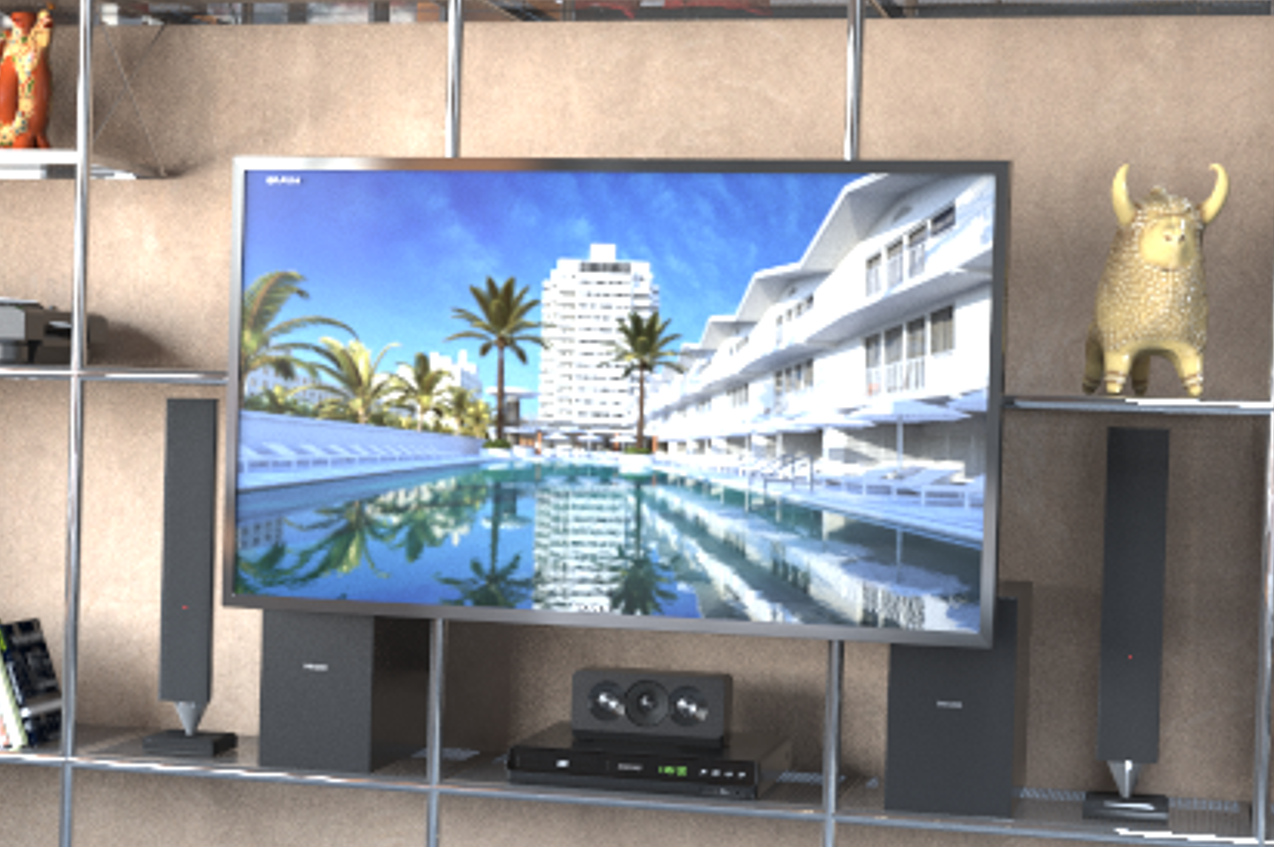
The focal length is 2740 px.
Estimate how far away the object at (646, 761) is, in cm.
398.5
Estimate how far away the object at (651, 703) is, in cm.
397.8
